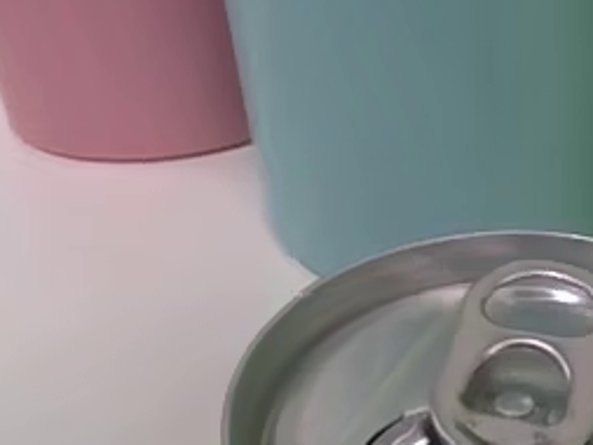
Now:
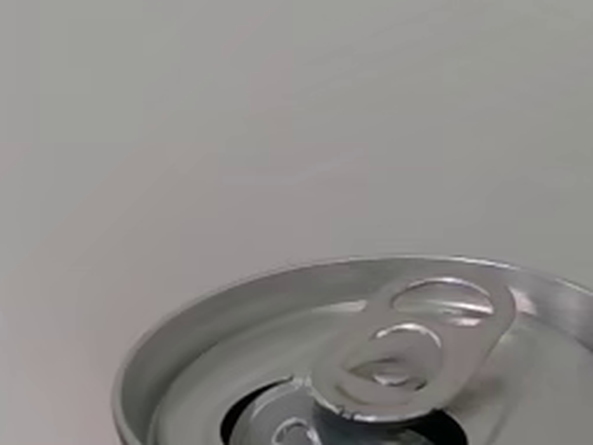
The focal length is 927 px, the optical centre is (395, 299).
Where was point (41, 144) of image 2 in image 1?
out of view
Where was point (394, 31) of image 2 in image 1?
out of view
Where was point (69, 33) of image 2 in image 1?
out of view
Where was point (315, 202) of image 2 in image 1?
out of view
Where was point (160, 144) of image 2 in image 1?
out of view
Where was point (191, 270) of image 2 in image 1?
out of view
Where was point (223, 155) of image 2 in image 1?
out of view
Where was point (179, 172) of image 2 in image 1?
out of view
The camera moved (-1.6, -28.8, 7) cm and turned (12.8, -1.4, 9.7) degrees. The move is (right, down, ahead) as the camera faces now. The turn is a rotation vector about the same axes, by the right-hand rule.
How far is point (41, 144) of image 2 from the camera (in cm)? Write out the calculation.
Match in image 1: out of view, so can't triangulate
Depth by eye ≈ 29.6 cm
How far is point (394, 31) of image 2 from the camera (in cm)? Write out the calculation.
Match in image 1: out of view, so can't triangulate
Depth by eye ≈ 19.6 cm
